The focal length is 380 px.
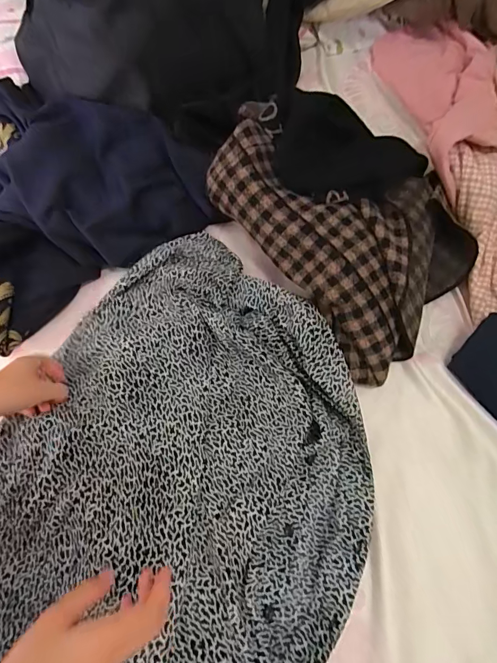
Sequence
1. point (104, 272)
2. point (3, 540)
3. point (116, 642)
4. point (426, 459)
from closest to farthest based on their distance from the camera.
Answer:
point (116, 642) < point (3, 540) < point (426, 459) < point (104, 272)

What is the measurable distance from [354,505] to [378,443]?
0.098 m

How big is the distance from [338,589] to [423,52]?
35.27 inches

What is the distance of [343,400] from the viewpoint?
0.478 m

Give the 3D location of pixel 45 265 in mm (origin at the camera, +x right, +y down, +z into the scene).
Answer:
(-293, -95, 555)

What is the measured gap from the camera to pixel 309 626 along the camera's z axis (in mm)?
430

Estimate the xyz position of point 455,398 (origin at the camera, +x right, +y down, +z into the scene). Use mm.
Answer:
(281, 91, 523)

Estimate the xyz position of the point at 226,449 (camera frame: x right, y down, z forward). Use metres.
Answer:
(-0.028, 0.151, 0.491)

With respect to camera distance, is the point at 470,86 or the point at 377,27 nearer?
the point at 470,86

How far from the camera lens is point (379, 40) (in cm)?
75.5

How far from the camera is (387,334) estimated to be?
0.495 m

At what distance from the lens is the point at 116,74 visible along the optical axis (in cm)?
54.9

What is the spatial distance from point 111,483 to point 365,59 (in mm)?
853

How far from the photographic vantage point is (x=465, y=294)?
56.3 cm

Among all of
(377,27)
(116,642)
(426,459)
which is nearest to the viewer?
(116,642)

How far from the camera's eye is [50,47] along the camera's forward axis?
1.841ft

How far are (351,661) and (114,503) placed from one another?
313 millimetres

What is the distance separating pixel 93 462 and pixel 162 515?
0.102 metres

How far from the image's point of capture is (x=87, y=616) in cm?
30.8

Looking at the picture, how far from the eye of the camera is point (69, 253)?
55.4 cm

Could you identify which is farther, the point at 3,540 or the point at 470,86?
the point at 470,86

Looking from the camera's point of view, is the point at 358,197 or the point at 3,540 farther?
the point at 358,197

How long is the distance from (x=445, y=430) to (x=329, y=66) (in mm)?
721
